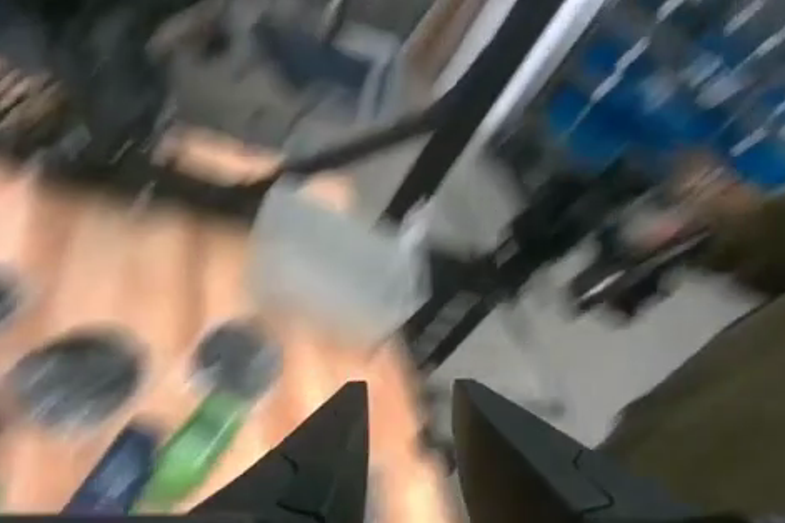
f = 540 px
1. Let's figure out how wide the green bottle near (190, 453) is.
37 mm, roughly.
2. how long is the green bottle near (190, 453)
About 102 mm, I think.
